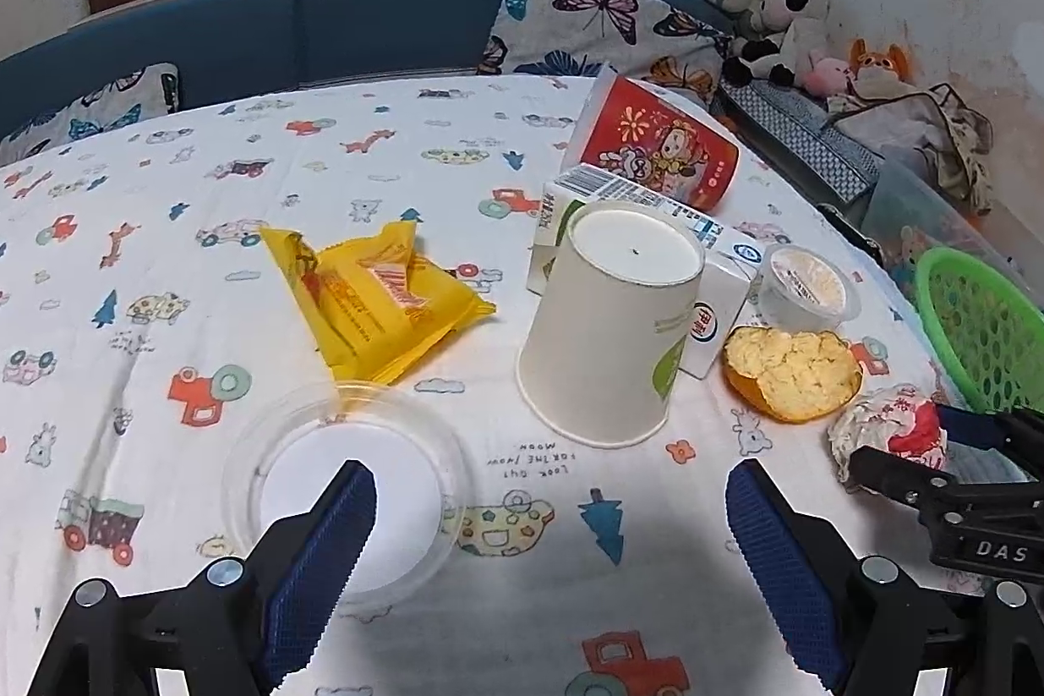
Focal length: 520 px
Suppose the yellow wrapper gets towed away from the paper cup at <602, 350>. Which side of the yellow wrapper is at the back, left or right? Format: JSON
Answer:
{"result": "right"}
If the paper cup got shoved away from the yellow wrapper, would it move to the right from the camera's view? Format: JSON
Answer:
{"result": "yes"}
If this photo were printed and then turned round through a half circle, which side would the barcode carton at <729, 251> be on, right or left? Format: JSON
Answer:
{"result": "left"}
